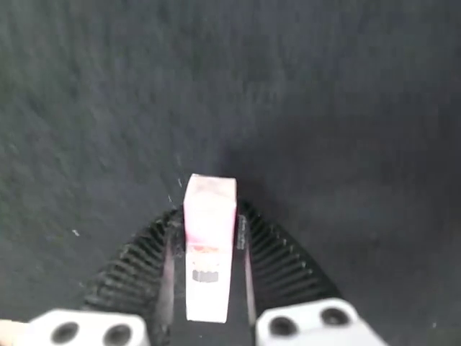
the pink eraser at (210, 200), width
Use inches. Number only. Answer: 0.7
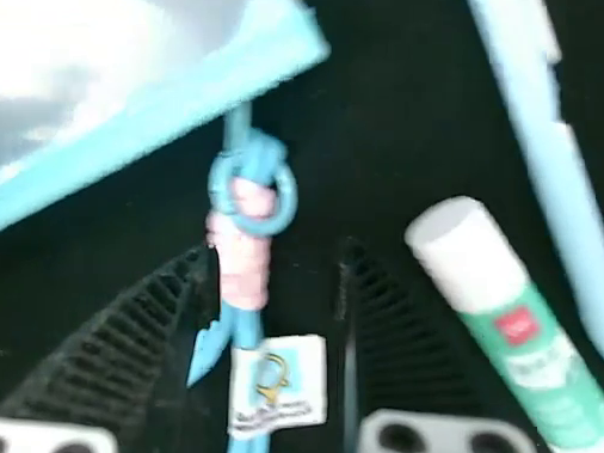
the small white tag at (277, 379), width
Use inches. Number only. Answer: 1.1
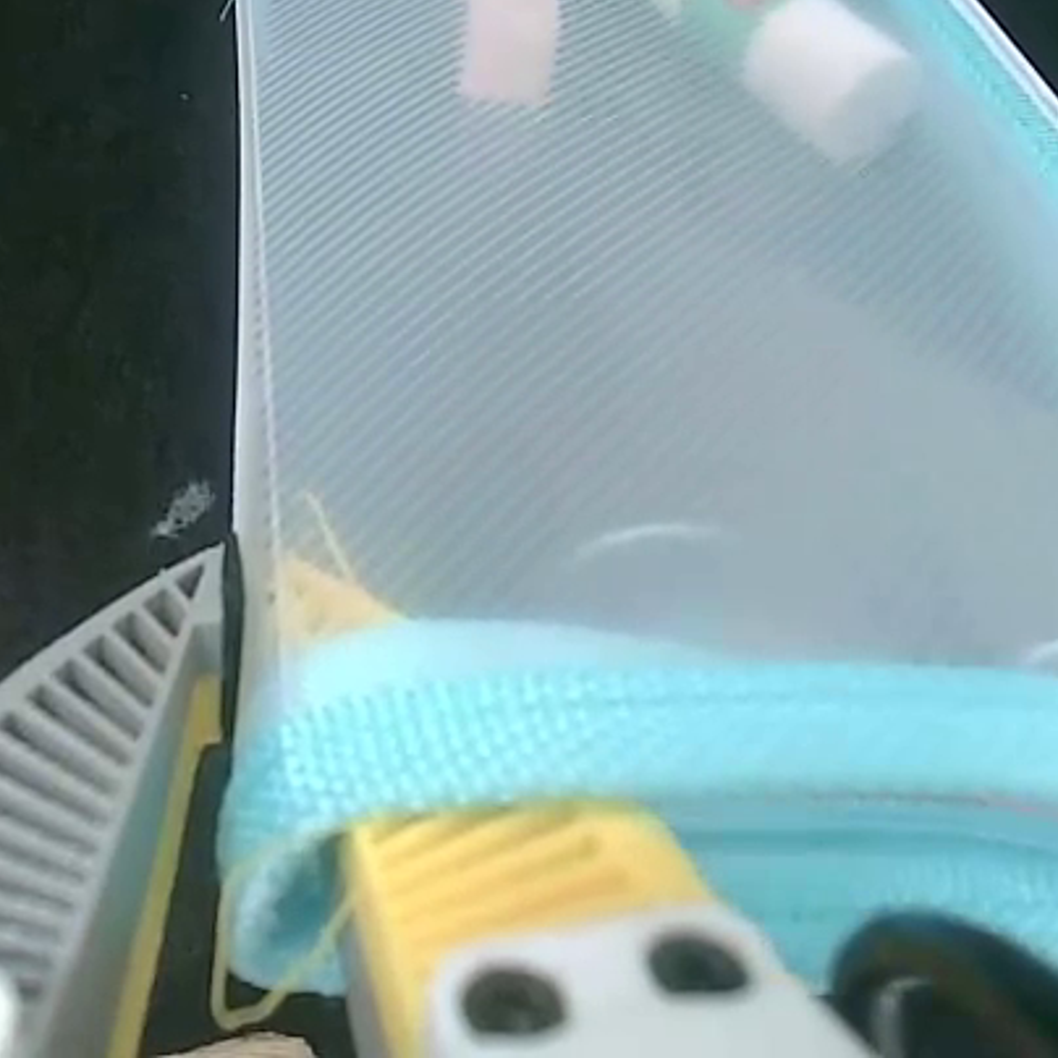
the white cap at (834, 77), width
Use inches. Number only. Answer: 1.2
